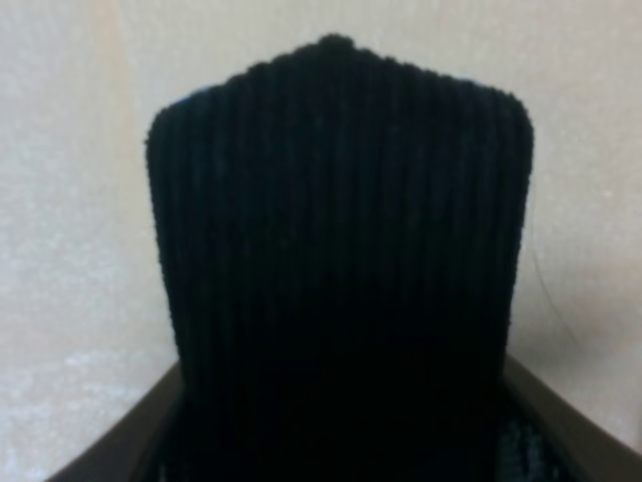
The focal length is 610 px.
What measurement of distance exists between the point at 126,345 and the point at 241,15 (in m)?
0.07

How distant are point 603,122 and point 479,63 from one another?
0.03 meters

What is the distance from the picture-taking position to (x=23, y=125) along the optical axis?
125mm

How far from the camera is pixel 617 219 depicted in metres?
0.13

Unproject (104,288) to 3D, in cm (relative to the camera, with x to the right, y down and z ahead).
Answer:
(-4.7, 1.0, 13.3)

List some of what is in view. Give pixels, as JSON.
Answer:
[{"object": "black felt", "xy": [340, 231]}]

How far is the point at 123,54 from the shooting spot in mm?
122

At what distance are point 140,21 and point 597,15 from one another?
8.9 cm

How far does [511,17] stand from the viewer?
12.1 cm

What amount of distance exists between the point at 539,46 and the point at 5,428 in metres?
0.14

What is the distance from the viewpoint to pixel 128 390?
0.458ft

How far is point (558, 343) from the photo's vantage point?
0.14 meters

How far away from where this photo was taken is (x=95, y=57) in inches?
4.79

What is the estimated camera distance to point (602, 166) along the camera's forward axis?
129 millimetres

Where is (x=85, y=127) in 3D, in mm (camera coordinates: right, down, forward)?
(-48, -23, 125)
